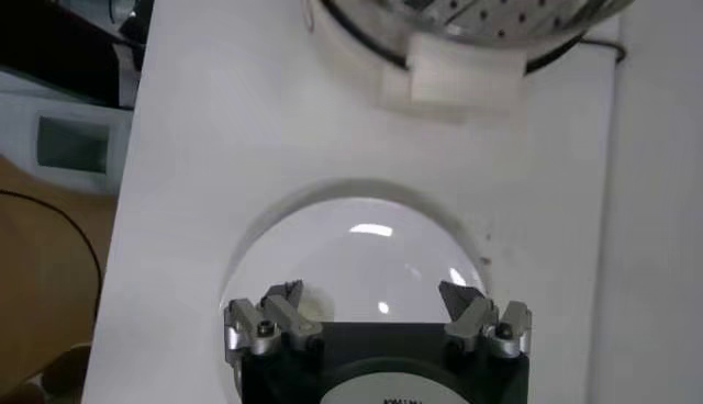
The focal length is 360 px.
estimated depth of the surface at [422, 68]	0.25 m.
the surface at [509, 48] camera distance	0.25 m.
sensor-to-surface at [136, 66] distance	0.90 m.
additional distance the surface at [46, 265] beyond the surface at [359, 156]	0.60 m.
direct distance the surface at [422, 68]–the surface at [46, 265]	1.26 m.
